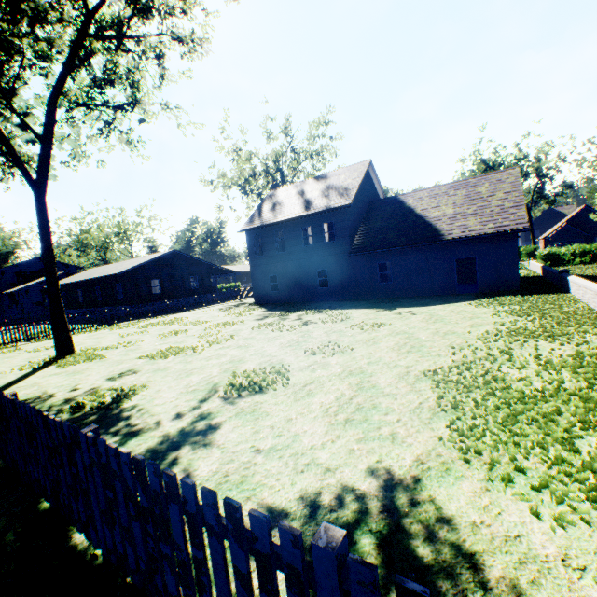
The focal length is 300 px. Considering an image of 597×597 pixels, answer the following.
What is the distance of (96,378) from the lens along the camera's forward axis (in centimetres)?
916

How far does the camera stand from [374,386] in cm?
611

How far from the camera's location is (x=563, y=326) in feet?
28.5

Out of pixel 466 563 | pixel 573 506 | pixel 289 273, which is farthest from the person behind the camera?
pixel 289 273

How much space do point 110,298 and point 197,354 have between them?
28508 mm

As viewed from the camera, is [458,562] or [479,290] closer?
[458,562]

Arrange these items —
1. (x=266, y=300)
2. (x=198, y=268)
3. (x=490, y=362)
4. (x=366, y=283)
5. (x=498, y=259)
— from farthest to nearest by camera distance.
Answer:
(x=198, y=268) > (x=266, y=300) > (x=366, y=283) > (x=498, y=259) > (x=490, y=362)

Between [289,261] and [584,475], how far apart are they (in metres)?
23.1

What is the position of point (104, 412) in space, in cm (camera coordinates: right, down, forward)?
(-417, 245, 641)

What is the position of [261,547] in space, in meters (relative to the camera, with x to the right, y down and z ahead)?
(-0.19, 1.27, 1.53)

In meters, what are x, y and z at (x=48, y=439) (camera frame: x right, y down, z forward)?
(-2.76, 1.56, 3.29)

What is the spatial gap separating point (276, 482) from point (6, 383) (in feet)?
36.6

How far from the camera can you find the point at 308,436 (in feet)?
15.0

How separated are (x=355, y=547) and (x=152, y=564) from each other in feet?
5.53

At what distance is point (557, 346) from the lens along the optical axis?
7.20 meters

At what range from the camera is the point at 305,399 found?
19.3 feet

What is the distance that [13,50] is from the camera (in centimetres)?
1225

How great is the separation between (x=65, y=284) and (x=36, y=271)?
1733cm

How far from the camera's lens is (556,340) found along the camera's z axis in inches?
301

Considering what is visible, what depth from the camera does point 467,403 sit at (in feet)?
16.2

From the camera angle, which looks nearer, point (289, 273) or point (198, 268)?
point (289, 273)

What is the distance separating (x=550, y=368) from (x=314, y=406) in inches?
186

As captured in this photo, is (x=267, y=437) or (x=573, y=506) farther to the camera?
(x=267, y=437)
